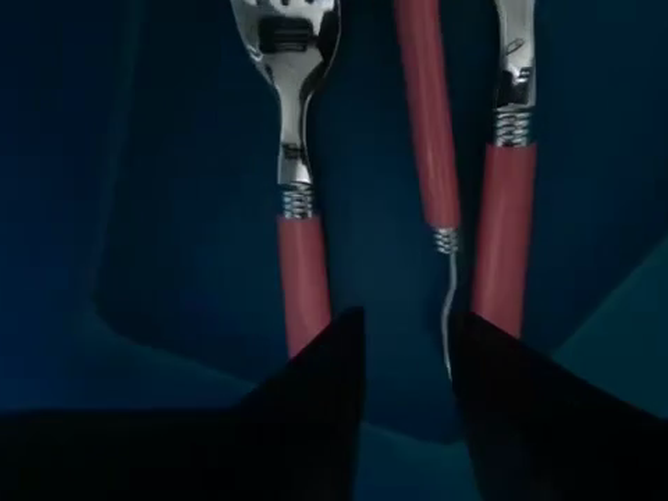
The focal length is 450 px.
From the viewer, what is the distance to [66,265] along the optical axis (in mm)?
151

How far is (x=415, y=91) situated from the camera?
106 mm

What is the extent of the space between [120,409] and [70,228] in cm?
7.3

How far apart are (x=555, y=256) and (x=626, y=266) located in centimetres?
2.4

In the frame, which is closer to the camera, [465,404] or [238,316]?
[465,404]

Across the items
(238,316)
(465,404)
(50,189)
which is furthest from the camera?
(238,316)

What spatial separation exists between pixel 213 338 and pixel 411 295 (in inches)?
3.08

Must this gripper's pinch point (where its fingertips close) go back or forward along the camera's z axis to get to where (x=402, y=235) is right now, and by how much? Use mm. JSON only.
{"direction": "forward", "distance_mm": 36}

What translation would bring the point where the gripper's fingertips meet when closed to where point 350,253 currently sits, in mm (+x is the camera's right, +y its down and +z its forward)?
(-15, -19, 42)

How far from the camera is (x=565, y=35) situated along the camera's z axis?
11.0cm

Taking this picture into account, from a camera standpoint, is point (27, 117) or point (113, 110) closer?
point (27, 117)

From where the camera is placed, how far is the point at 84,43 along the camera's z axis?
110 millimetres

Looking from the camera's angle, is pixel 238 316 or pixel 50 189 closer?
pixel 50 189

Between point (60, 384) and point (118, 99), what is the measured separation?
0.105 meters

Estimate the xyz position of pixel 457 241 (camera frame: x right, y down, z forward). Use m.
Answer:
(0.037, -0.003, 0.132)

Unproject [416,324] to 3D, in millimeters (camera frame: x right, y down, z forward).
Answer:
(30, 27, 163)

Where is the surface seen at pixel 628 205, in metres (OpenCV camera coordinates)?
(0.091, -0.014, 0.131)

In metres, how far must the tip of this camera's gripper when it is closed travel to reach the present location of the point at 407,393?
0.084

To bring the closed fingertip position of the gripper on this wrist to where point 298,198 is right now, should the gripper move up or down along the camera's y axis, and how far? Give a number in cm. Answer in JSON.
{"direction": "up", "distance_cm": 3.6}

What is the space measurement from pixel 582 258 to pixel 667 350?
0.057m

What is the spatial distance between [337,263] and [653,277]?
0.107m

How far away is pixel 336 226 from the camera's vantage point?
0.145 meters

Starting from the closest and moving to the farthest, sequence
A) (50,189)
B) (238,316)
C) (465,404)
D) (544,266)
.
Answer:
(465,404), (50,189), (544,266), (238,316)

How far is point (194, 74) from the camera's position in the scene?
0.125m

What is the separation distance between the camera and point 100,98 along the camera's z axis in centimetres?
12.5

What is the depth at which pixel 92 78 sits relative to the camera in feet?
0.389

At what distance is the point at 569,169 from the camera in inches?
5.04
